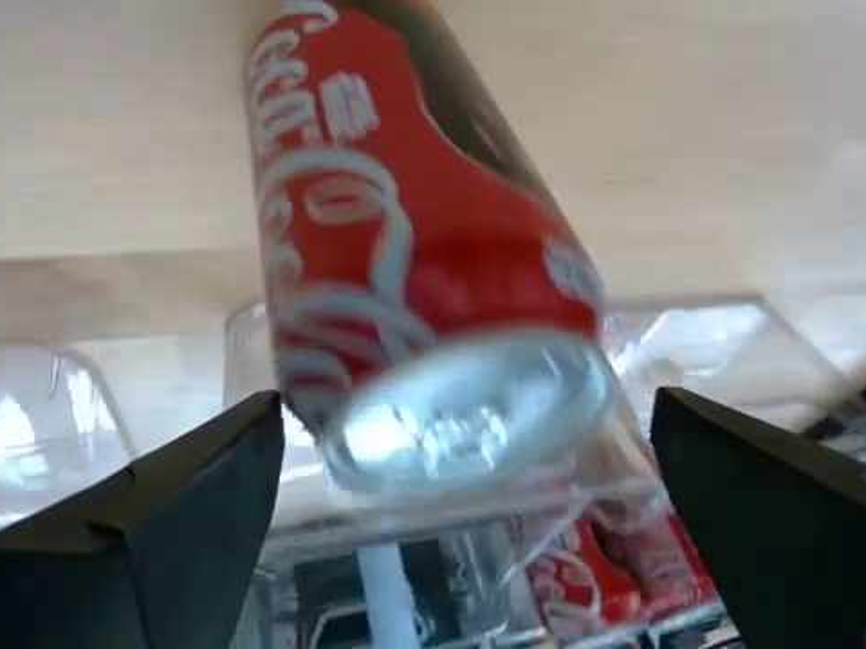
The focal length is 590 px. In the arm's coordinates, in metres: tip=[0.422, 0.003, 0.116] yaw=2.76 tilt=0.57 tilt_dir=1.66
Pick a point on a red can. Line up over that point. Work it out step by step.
Red can: at (410, 253)
Spot straight below the gripper: (458, 425)
Offset right in the image ≈ -0.004 m
Offset up in the image ≈ 0.029 m
Image right, in the arm's axes = (cos(yaw), sin(yaw)) = (cos(2.76), sin(2.76)) = (-0.928, 0.372)
Image up, in the arm's axes = (-sin(yaw), cos(yaw)) = (-0.372, -0.928)
Move = offset right × image right + offset up × image up = -0.004 × (-0.928, 0.372) + 0.029 × (-0.372, -0.928) = (-0.007, -0.028) m
Target = tip + move = (0.422, 0.003) + (-0.007, -0.028) = (0.415, -0.025) m
Distance to move = √((-0.007)² + (-0.028)²) = 0.029 m
Lined up before moving (within 0.02 m)? 0.029 ≥ 0.02, so no
